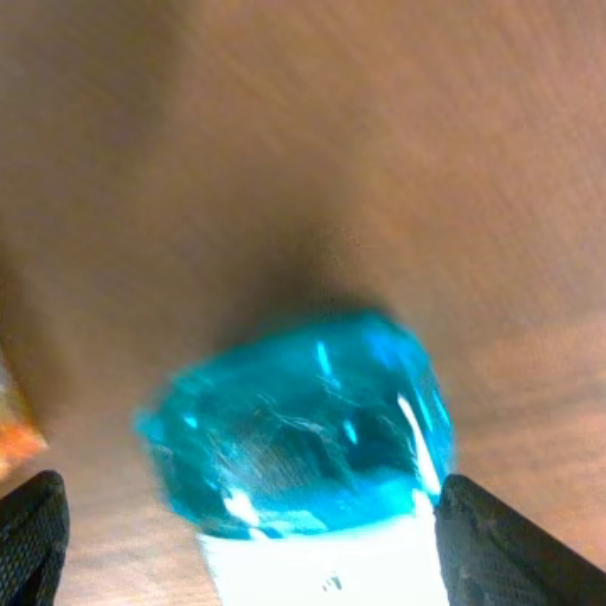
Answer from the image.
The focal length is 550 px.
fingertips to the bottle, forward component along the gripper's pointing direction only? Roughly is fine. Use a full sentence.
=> For the fingertips to be even with the bottle, the arm must advance 52 mm.
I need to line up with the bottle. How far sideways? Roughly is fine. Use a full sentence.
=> For the fingers to line up with the bottle, the hand should shift 13 mm right.
